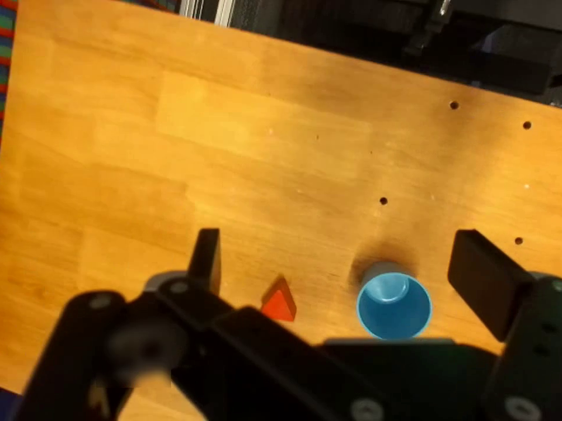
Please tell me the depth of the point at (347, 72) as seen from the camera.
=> ~510 millimeters
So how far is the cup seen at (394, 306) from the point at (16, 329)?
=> ~564 millimeters
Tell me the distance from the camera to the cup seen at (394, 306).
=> ~531 millimeters
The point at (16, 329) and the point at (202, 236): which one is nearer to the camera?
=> the point at (202, 236)
